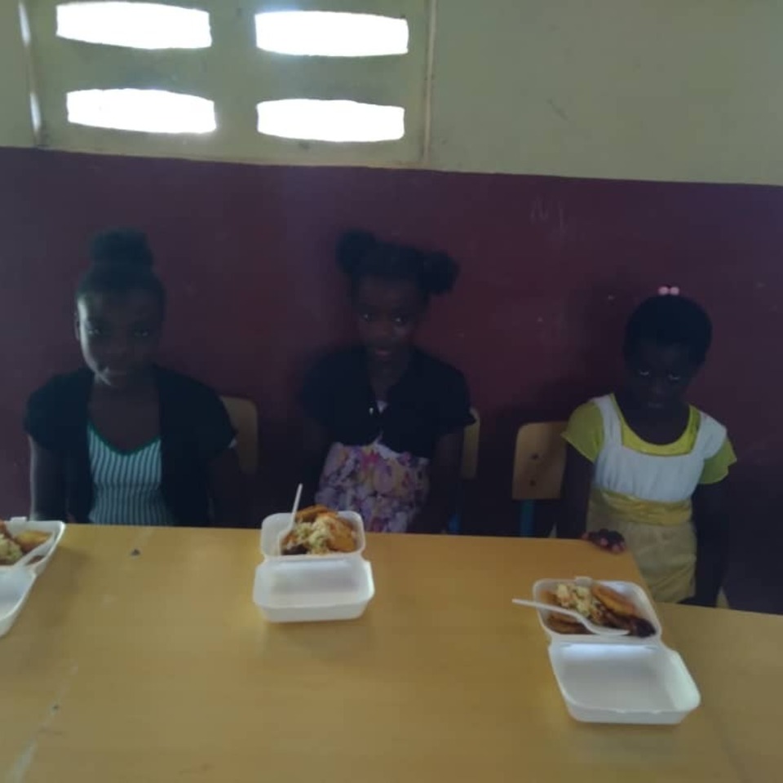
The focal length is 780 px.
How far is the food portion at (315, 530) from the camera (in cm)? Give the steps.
Edge pixels: (280, 542), (358, 540)
Actual size across the line of sight ≈ 11.3 cm
Size in pixels = √((358 − 280)² + (542 − 540)²) = 78 px
Distance from the camera = focal length × actual size / size in pixels = 780 × 11.3 / 78 = 113.0 cm
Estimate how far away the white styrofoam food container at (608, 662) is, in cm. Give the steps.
Edge pixels: (605, 580), (671, 725)
Actual size across the line of sight ≈ 19.7 cm
Size in pixels = √((671 − 605)² + (725 − 580)²) = 159 px
Distance from the camera = focal length × actual size / size in pixels = 780 × 19.7 / 159 = 96.6 cm
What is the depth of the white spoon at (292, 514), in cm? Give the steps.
Edge pixels: (302, 484), (279, 553)
Actual size across the line of sight ≈ 10.8 cm
Size in pixels = √((302 − 279)² + (553 − 484)²) = 73 px
Distance from the camera = focal length × actual size / size in pixels = 780 × 10.8 / 73 = 115.4 cm
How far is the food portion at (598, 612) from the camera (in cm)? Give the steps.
Edge pixels: (544, 618), (653, 623)
Actual size across the line of sight ≈ 14.4 cm
Size in pixels = √((653 − 544)² + (623 − 618)²) = 109 px
Distance from the camera = focal length × actual size / size in pixels = 780 × 14.4 / 109 = 103.0 cm
